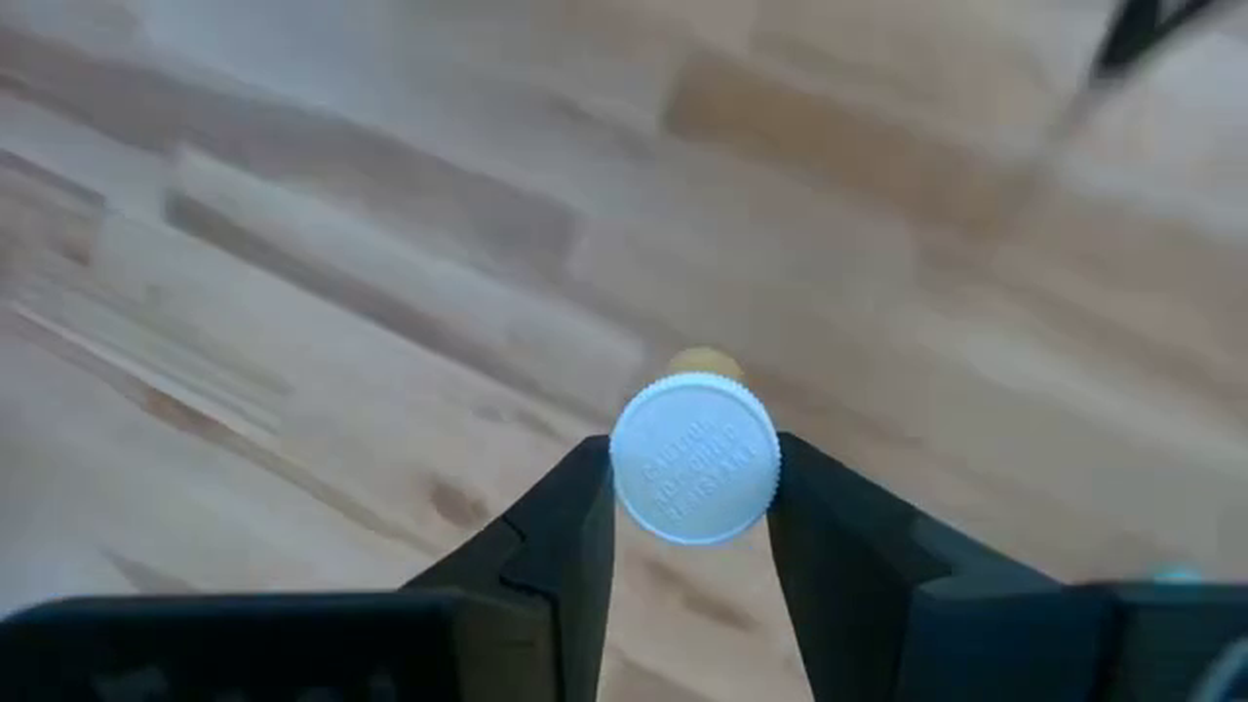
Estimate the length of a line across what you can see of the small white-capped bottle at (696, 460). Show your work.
Actual size: about 2.7 cm
Edge pixels: (649, 384), (741, 533)
Size in the image = sqrt((741 - 649)^2 + (533 - 384)^2) = 175 px
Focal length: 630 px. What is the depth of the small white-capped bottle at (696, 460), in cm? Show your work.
Depth = focal length * actual size / size in the image = 630 * 2.7 / 175 = 9.7 cm
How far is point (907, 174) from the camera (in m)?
0.250
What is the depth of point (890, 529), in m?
0.070
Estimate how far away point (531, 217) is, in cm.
29.0
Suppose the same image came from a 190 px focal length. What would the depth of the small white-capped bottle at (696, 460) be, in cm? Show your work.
Depth = focal length * actual size / size in the image = 190 * 2.7 / 175 = 2.9 cm
